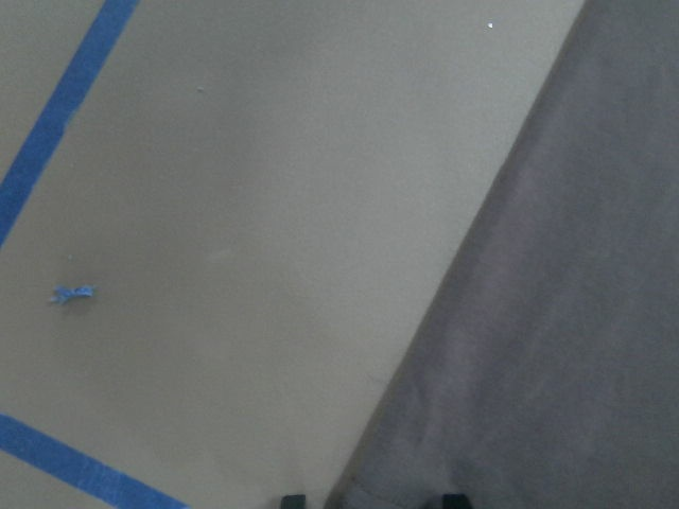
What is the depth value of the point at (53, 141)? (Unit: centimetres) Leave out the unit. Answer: 15.9
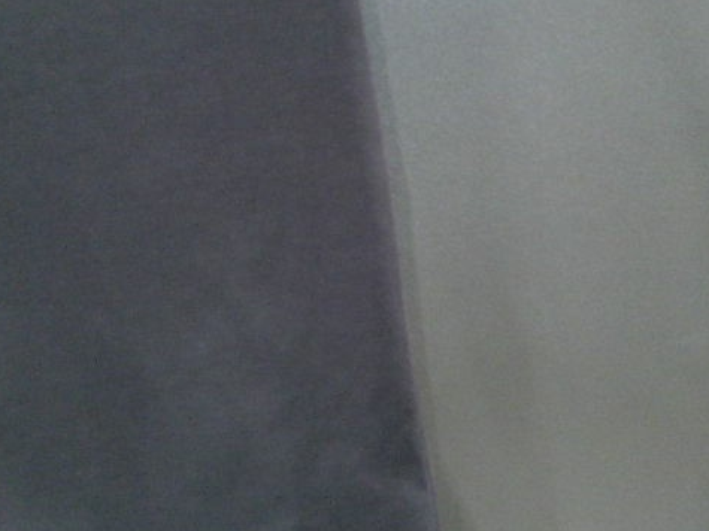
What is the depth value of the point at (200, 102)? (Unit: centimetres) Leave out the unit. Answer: 15.6
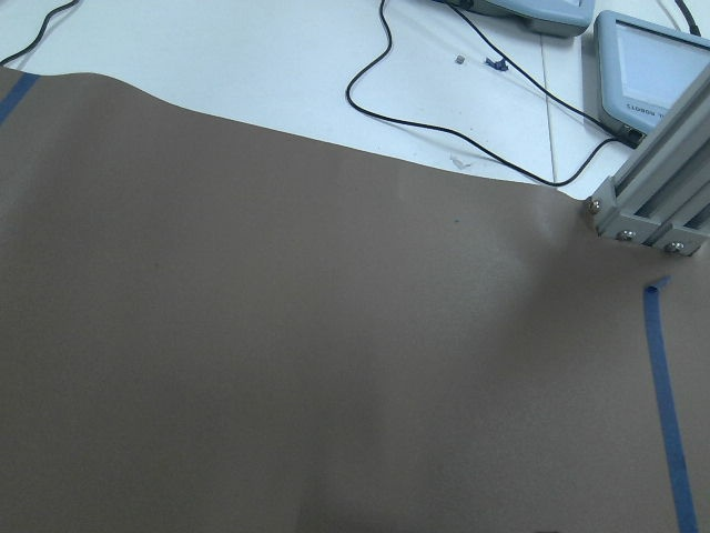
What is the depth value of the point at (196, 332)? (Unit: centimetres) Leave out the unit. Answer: 25.2
